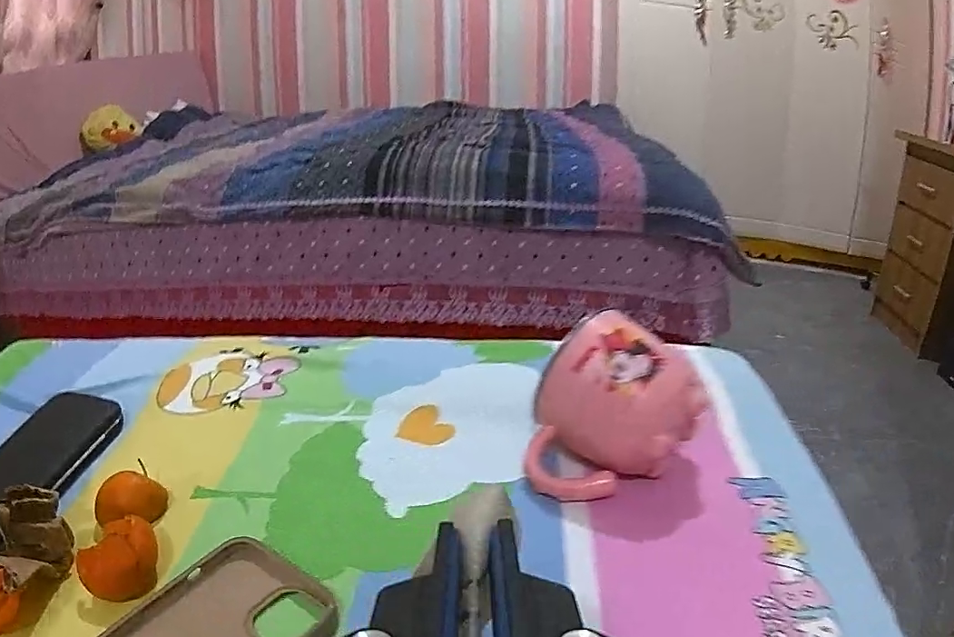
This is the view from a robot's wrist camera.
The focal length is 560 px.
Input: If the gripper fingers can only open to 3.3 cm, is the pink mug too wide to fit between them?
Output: yes
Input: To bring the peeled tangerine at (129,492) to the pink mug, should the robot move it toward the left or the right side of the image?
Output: right
